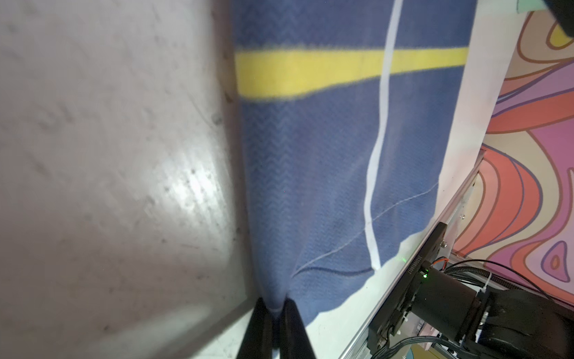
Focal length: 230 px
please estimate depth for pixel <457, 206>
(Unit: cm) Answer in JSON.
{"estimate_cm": 42.7}
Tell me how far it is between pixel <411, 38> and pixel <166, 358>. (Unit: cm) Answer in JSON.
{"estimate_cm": 13.5}
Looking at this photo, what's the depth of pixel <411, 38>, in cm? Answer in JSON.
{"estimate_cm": 8.6}
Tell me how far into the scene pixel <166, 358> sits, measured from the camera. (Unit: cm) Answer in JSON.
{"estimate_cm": 7.4}
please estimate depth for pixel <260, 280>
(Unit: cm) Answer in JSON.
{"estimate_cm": 8.6}
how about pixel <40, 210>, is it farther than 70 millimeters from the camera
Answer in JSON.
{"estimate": false}
